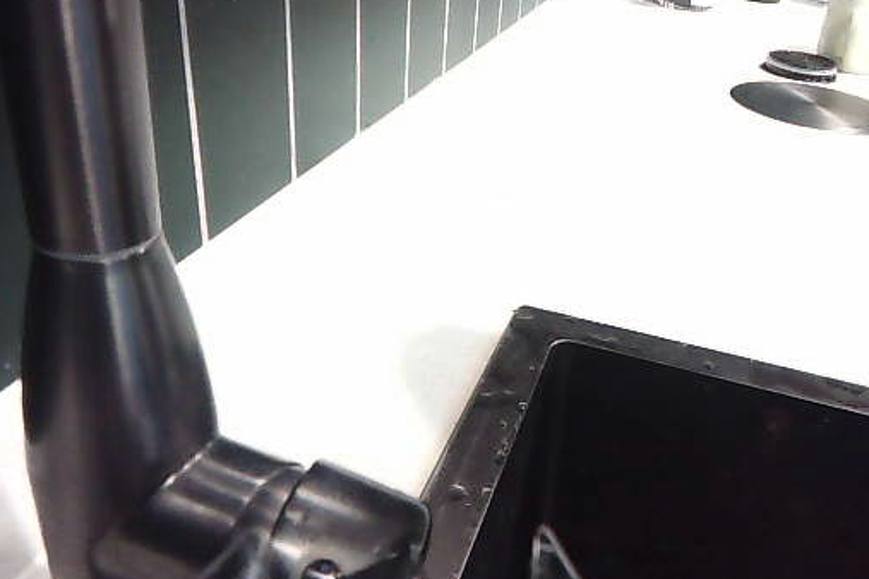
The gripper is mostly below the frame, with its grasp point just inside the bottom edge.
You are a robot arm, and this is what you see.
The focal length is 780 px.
if the hand moves 7.9 centimeters straight ahead, does it still fall short of the grey lever at [281, 559]
Answer yes or no. No
Sideways move to line up with the grey lever at [281, 559], please. Roughly is fine. Left 3 centimeters
